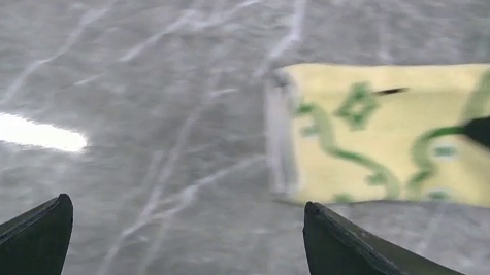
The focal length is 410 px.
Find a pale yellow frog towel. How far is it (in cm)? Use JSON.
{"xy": [356, 133], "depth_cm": 38.6}
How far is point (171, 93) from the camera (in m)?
0.363
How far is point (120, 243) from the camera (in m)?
0.341
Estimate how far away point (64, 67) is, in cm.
33.6
